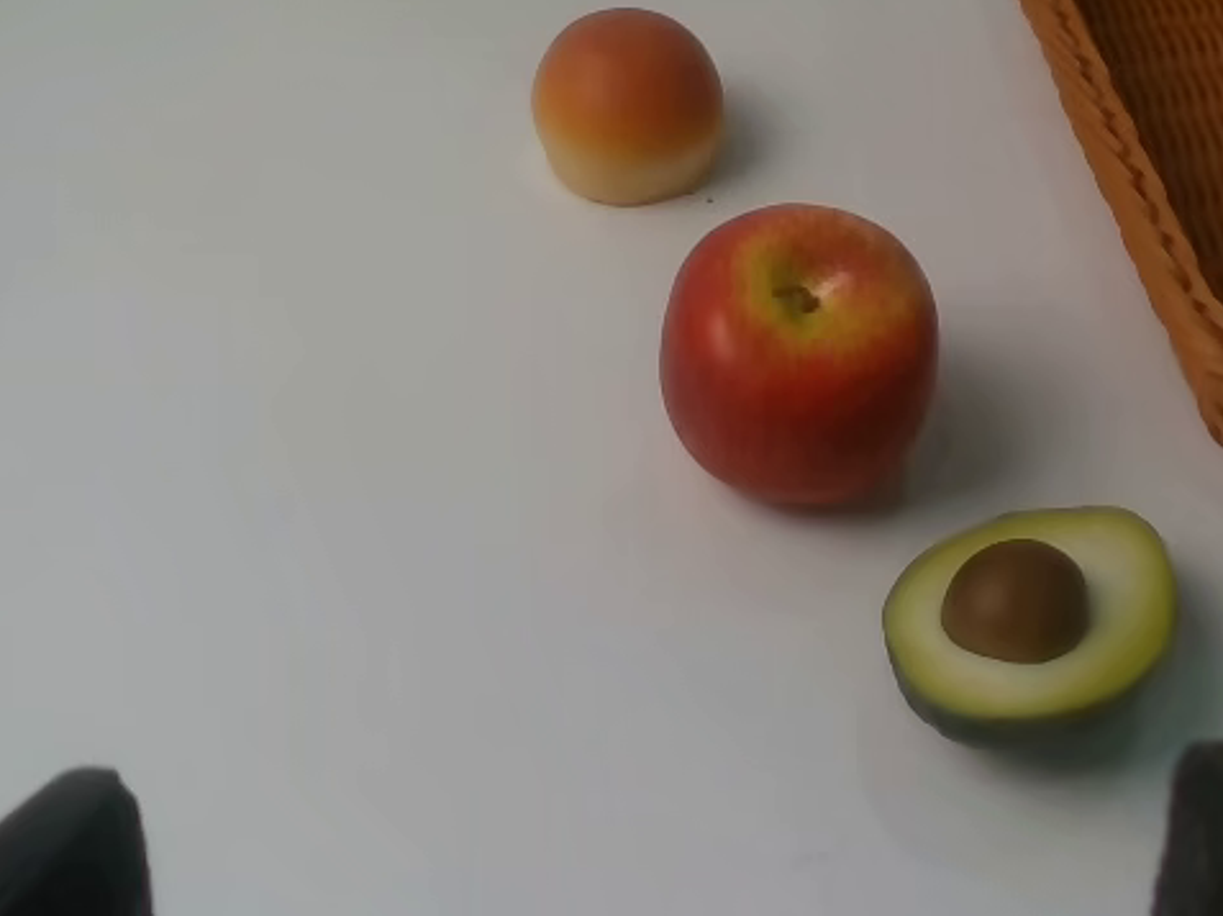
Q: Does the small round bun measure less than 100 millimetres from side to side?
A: Yes
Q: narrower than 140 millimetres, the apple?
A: Yes
